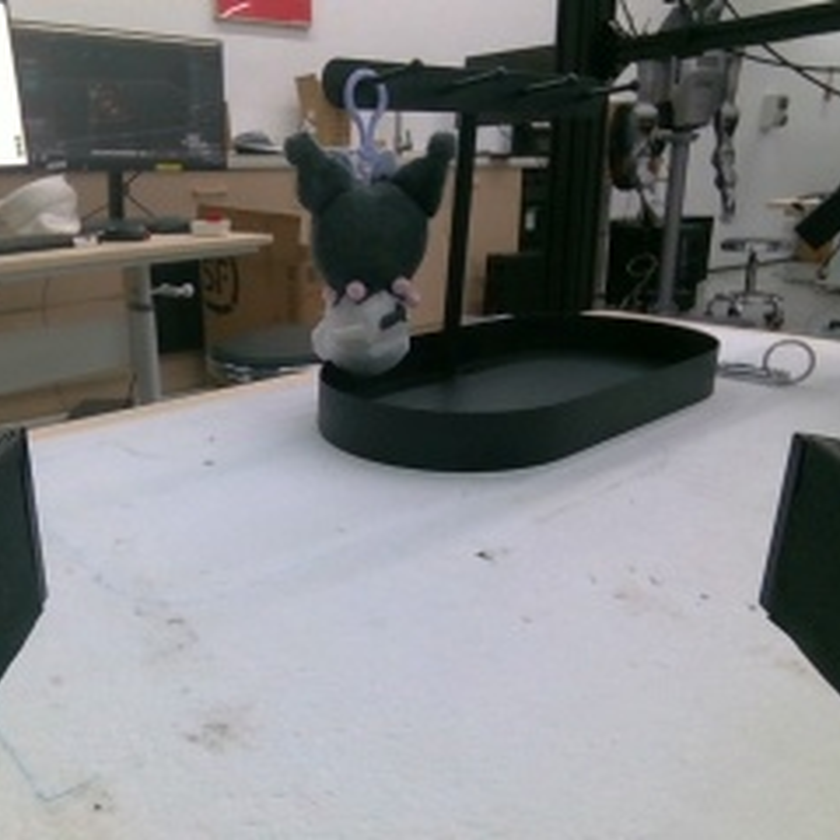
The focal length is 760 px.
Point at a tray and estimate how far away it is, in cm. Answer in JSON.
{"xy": [467, 425], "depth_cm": 35.6}
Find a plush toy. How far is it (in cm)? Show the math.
Position in the image: (372, 208)
Opposite edges: (369, 176), (369, 372)
Size in pixels = 372 - 176 = 196 px
Real size ≈ 10.6 cm
Distance from the camera = focal length × real size / size in pixels = 760 × 10.6 / 196 = 41.1 cm
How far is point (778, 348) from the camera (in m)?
0.59
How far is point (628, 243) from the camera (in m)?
3.62
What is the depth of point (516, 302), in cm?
318.4
